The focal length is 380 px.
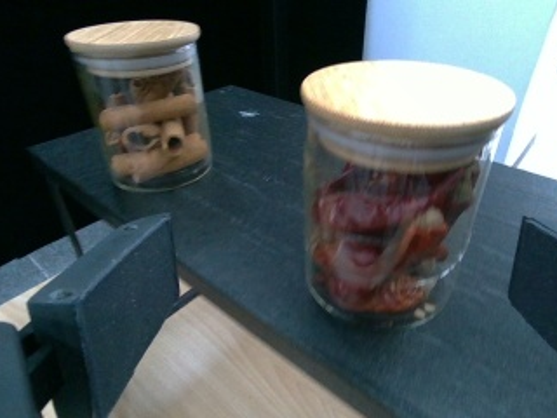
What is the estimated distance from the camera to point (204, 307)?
0.390 metres

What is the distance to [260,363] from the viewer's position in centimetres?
33.2

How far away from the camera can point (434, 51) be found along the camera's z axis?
148.2 centimetres

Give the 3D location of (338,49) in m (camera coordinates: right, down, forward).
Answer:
(0.241, -0.637, 1.496)

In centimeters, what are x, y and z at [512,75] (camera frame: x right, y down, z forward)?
(87.5, -49.9, 134.3)

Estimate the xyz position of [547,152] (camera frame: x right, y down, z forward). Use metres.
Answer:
(1.412, -0.298, 1.871)

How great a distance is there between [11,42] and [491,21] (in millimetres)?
1458

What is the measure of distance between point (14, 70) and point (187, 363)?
31.15 inches

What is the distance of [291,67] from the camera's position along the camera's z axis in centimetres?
140.1

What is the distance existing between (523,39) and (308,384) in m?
1.496

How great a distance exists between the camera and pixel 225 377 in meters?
0.324

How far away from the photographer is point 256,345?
0.348m

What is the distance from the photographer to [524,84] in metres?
1.331

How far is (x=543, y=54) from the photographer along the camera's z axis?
4.328ft

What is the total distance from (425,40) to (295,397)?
1559 mm

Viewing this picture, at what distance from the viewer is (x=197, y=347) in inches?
13.82
